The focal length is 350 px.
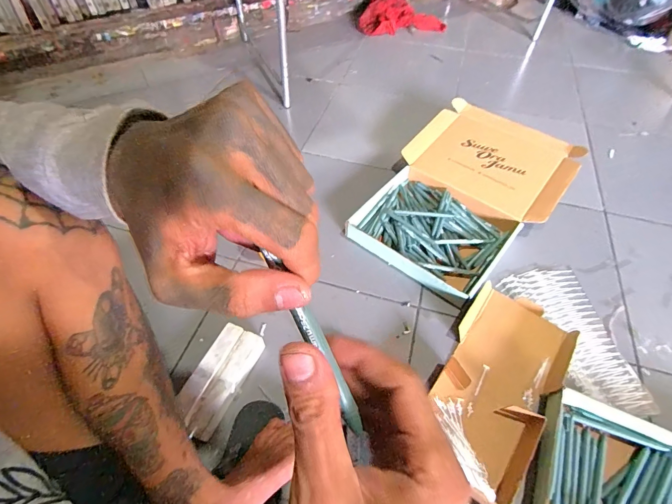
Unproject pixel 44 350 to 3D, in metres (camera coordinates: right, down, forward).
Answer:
(-0.224, 0.076, 0.269)

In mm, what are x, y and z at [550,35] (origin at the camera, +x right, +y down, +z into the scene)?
(857, -867, 1401)

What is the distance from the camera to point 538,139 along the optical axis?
34.37 inches

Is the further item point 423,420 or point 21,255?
point 21,255

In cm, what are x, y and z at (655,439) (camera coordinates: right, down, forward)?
(48.4, 28.5, 53.1)

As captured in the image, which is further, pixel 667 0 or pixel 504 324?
pixel 667 0

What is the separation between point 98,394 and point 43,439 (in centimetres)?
6.1

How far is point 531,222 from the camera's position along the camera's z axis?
0.77m

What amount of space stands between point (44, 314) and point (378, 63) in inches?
51.49

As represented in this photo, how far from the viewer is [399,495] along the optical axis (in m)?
0.14

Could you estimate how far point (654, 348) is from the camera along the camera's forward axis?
0.65 metres

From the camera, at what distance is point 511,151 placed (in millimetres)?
868

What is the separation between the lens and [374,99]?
1.15 m

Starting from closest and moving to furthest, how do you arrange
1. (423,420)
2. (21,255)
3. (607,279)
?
1. (423,420)
2. (21,255)
3. (607,279)

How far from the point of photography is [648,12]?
4.079 ft

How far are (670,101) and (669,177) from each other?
0.43 meters

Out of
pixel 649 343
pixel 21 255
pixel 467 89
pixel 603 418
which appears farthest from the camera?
pixel 467 89

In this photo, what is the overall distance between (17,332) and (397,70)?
130.4cm

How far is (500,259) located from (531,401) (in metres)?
0.28

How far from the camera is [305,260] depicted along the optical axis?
0.15 m

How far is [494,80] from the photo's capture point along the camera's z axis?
1227mm

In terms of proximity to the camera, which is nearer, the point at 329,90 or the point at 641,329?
the point at 641,329

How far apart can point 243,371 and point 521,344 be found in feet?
1.67
